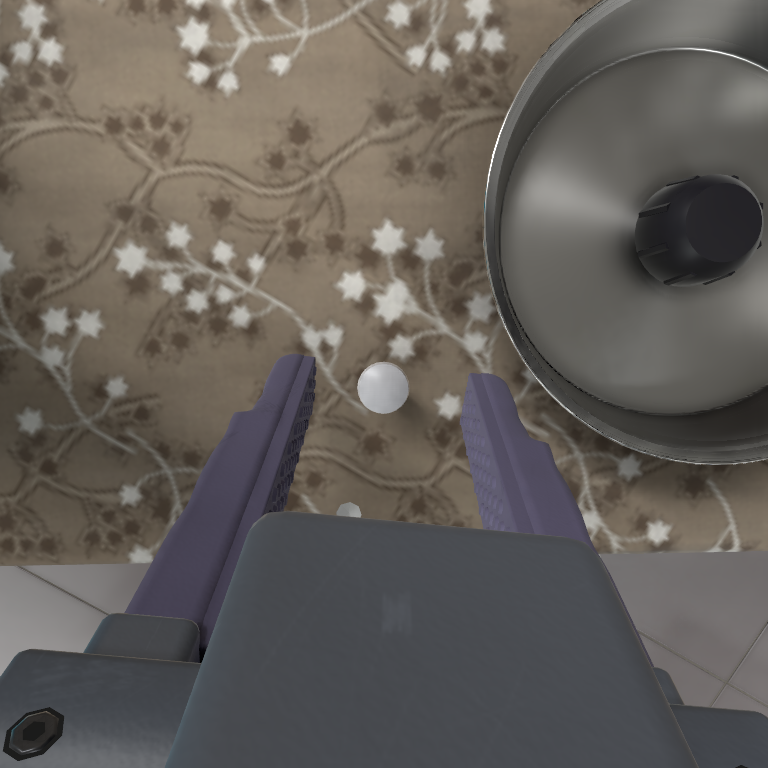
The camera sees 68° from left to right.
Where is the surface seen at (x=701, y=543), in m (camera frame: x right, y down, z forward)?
(0.125, 0.063, 0.223)

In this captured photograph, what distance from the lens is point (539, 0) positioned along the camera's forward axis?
7.98 inches

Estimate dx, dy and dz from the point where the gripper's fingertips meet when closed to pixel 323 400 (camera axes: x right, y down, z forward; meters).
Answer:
(-0.025, 0.005, 0.046)

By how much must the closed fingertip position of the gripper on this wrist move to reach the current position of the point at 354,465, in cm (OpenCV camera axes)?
(-1.3, 3.0, 4.8)

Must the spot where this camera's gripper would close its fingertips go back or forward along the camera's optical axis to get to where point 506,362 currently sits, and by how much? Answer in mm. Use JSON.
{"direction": "forward", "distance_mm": 46}

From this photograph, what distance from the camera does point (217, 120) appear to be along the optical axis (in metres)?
0.204

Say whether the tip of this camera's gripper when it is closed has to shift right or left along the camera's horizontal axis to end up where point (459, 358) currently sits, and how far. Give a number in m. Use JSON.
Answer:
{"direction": "right", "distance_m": 0.027}

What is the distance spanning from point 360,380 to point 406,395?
0.016 metres

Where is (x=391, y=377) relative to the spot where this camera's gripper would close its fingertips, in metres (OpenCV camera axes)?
(0.001, -0.004, 0.013)

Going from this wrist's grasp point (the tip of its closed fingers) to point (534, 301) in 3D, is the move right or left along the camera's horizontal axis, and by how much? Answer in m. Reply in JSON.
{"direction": "right", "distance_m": 0.052}

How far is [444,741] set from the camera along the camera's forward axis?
0.032 meters

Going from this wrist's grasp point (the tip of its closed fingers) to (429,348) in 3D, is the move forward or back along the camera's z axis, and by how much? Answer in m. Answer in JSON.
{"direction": "forward", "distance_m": 0.045}

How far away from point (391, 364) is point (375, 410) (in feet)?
0.052

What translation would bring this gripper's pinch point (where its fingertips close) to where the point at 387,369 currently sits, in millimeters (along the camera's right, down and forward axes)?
(-1, -6, 13)

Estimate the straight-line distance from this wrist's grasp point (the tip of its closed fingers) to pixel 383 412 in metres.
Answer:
0.017

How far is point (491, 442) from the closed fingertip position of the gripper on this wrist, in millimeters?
47

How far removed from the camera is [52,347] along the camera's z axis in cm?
21.0

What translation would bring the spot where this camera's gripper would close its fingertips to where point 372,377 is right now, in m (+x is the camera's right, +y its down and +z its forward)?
(-0.005, -0.004, 0.013)

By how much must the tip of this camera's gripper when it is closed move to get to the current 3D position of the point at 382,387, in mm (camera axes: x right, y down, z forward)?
(-2, -1, 13)

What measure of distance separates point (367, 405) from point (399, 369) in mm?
16
